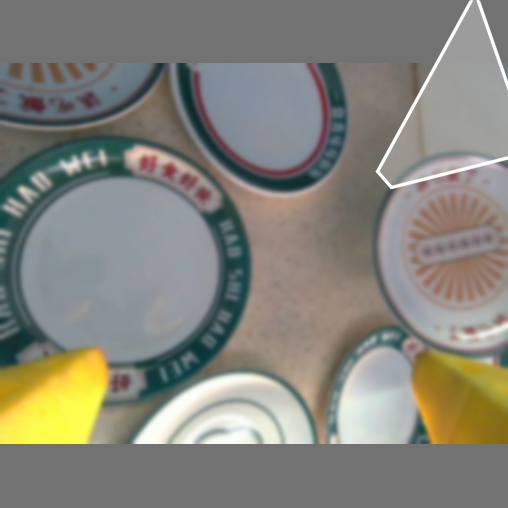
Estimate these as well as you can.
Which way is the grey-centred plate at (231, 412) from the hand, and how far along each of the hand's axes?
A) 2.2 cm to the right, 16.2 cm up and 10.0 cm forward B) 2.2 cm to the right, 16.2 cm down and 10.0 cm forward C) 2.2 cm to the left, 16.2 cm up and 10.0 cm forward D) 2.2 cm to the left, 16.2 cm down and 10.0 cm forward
D) 2.2 cm to the left, 16.2 cm down and 10.0 cm forward

